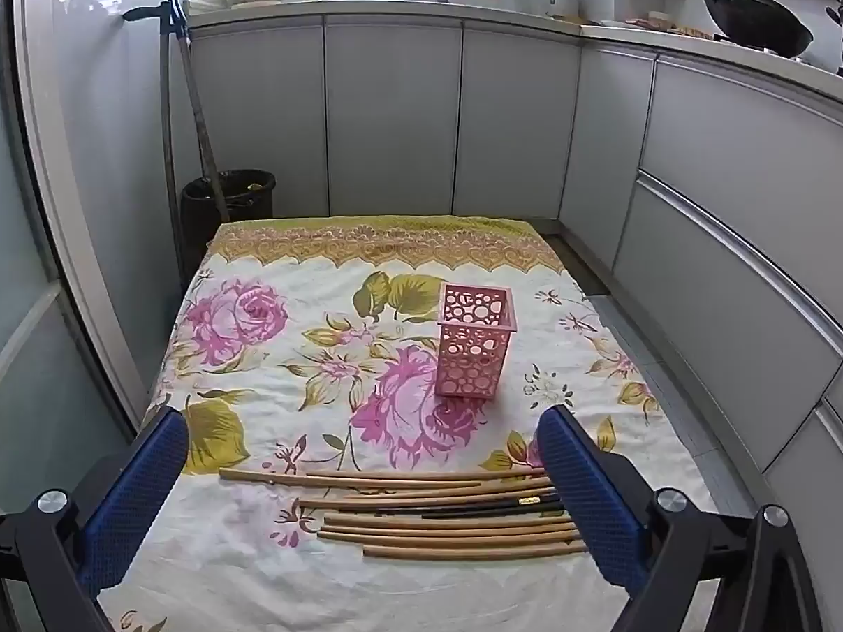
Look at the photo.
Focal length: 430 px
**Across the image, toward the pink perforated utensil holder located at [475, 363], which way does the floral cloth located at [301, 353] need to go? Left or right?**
right

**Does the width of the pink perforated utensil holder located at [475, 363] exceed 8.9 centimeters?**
nope

